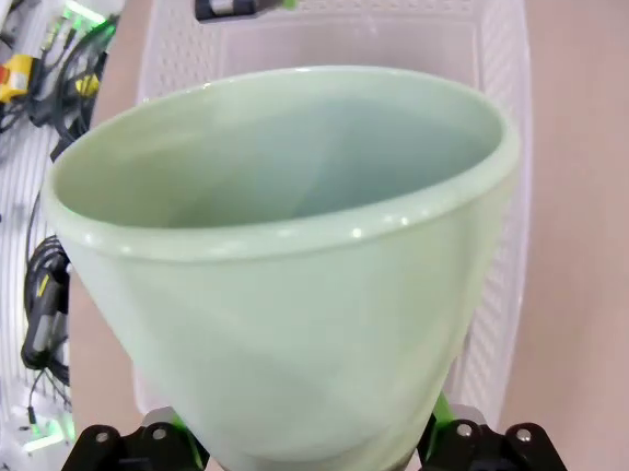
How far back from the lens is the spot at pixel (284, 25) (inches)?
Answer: That's 11.4 inches.
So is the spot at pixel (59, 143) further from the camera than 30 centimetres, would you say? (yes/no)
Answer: Yes
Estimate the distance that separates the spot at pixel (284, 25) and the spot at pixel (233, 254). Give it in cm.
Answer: Roughly 29.2 centimetres.
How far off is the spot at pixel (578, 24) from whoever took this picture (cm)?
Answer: 22.6 centimetres or so.
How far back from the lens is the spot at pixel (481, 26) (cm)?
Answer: 24.1 centimetres, roughly.
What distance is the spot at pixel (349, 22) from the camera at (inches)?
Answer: 10.8 inches, roughly.
